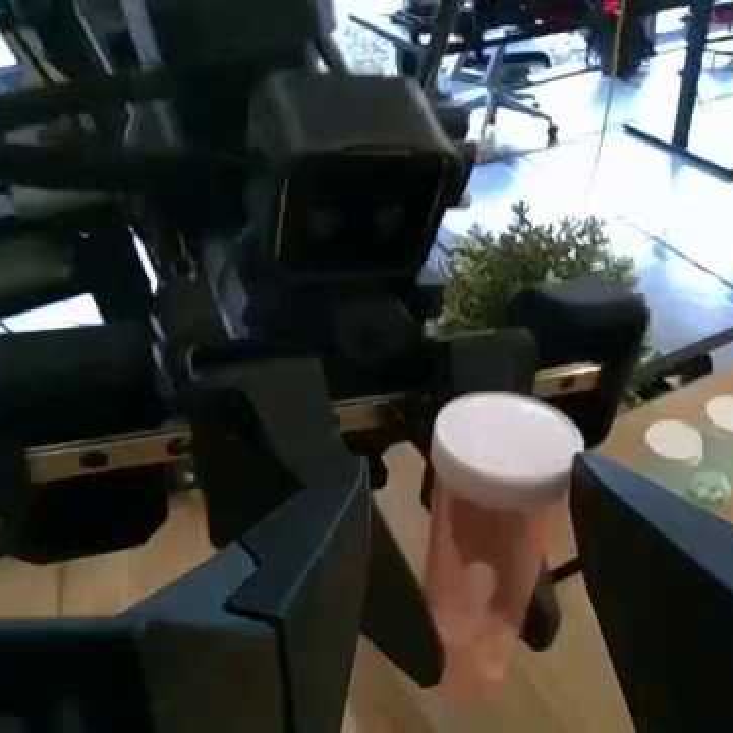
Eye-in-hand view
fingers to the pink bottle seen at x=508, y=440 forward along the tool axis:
0.013 m
